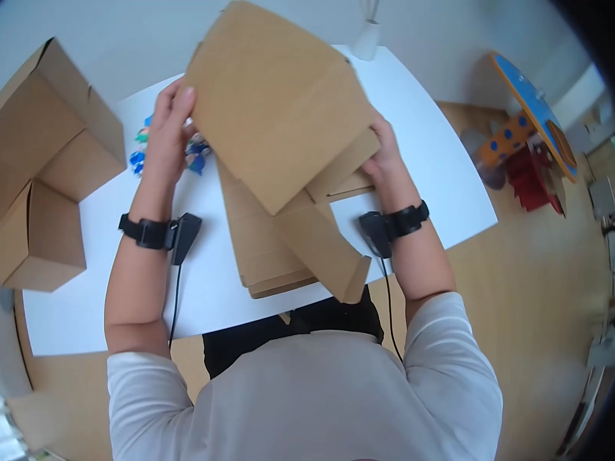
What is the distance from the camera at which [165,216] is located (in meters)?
0.26

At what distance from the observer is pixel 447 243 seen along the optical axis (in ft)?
1.34

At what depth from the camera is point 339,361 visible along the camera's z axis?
23.5 centimetres

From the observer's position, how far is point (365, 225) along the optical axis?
1.119ft

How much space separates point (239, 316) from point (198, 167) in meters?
0.26

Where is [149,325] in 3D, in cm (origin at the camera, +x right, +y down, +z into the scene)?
(-22.4, 13.7, 26.3)

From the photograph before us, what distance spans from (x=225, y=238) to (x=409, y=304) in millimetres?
324

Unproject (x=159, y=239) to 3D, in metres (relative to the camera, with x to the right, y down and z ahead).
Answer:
(-0.182, 0.010, 0.251)

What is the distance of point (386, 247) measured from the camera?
0.34m

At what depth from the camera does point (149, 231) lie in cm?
23.8

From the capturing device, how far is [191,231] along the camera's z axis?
283 mm

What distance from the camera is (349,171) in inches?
12.21

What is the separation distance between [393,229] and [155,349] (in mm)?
386

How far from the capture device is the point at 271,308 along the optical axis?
0.34m

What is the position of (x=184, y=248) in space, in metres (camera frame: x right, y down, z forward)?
(-0.162, 0.022, 0.284)

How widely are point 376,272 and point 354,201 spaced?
120 mm
